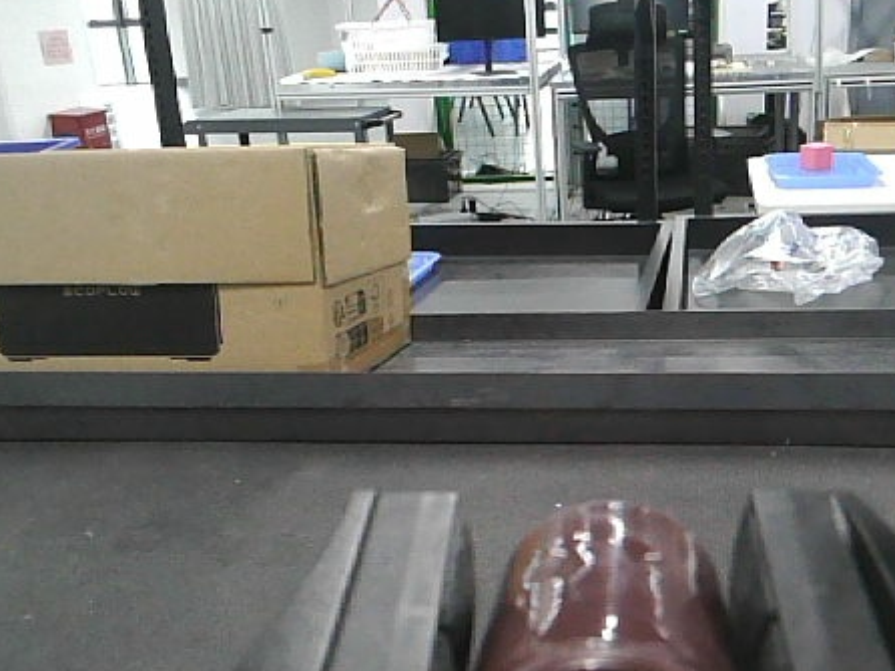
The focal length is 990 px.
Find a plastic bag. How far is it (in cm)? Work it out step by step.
Location: (773, 254)
Endpoints: (715, 252), (879, 265)
Apparent size = √((879 − 715)² + (265 − 252)²) = 165 px
Real size ≈ 25.8 cm
Depth = focal length × real size ÷ apparent size = 990 × 25.8 ÷ 165 = 154.8 cm
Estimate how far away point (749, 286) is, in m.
1.545
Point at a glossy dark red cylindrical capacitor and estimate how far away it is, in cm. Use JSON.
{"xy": [609, 625], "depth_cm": 9.0}
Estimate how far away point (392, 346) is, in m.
1.121
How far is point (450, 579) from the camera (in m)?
0.095
